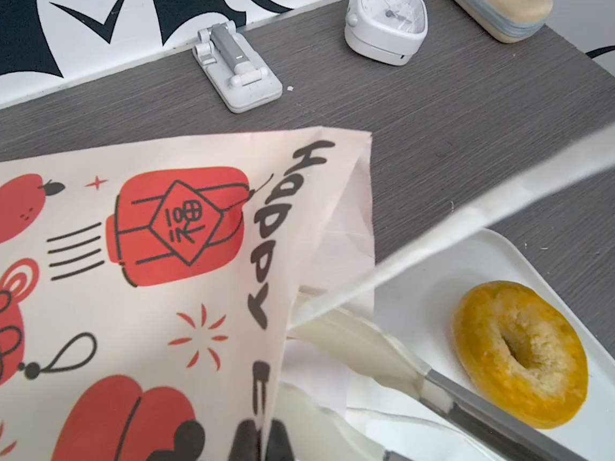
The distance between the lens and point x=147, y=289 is 14.8 cm.
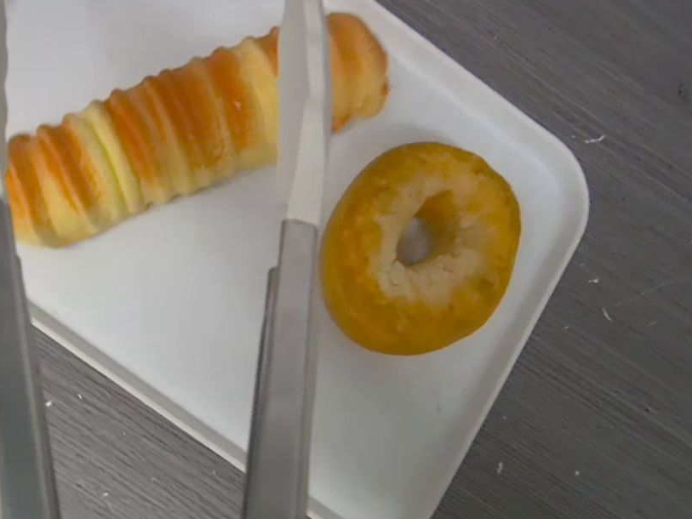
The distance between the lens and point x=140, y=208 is 25.5 cm.
